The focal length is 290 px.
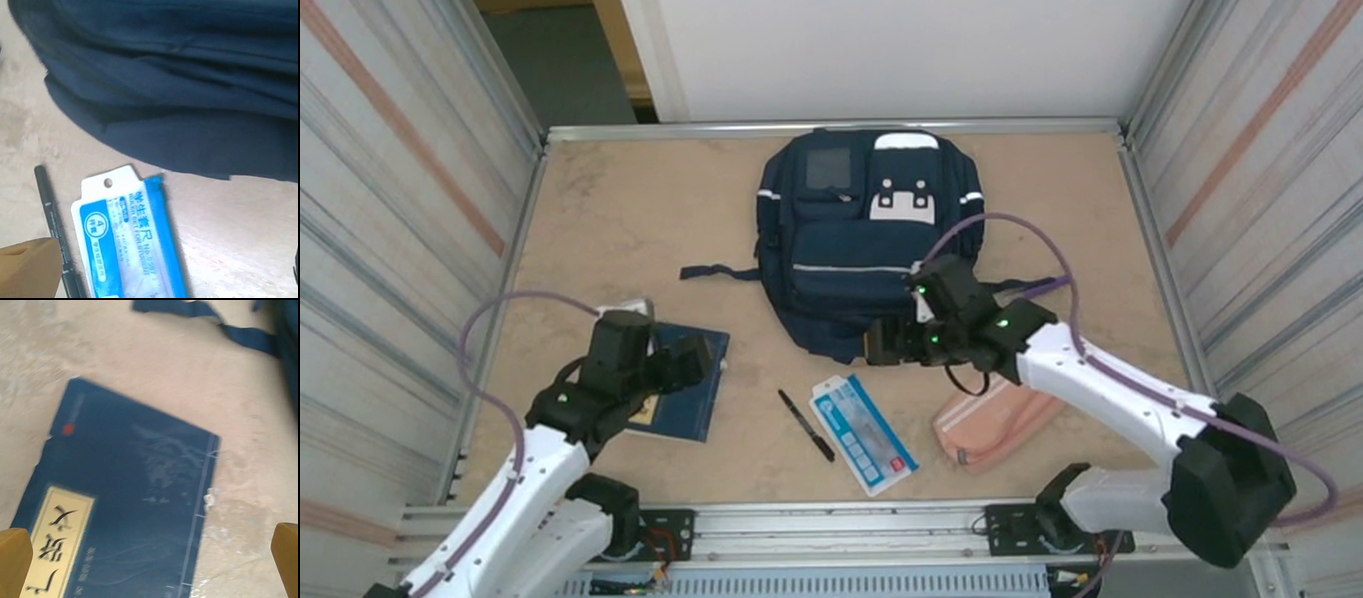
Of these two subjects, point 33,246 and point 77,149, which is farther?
point 77,149

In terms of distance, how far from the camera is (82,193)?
0.245 meters

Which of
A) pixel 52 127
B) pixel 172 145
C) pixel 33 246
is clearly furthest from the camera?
pixel 52 127

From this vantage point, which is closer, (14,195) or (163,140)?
(163,140)

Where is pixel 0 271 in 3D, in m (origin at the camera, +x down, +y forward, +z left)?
(0.030, 0.073, 0.036)

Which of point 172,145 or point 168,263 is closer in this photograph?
point 172,145

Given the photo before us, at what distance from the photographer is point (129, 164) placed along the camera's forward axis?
22.8 cm

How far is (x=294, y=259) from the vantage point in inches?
6.73

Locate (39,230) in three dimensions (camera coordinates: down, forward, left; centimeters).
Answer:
(7.3, 27.1, 9.7)

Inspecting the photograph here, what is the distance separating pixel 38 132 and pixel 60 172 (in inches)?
1.72

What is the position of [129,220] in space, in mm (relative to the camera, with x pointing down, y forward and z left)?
(54, 223, 14)

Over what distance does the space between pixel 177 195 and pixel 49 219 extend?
0.117 metres

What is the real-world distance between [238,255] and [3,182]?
0.229 m

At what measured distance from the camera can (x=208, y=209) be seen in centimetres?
19.7

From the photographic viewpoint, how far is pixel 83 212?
0.243 metres

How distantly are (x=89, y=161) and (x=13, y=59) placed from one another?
0.133 metres

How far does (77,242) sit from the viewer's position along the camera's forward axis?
25.1cm

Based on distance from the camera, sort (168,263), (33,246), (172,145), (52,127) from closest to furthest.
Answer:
1. (33,246)
2. (172,145)
3. (168,263)
4. (52,127)

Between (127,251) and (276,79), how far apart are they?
162 mm

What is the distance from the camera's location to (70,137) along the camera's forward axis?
25.5 cm

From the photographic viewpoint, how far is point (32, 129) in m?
0.276

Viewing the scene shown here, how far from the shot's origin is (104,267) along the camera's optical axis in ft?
0.757

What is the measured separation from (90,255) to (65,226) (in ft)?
0.121
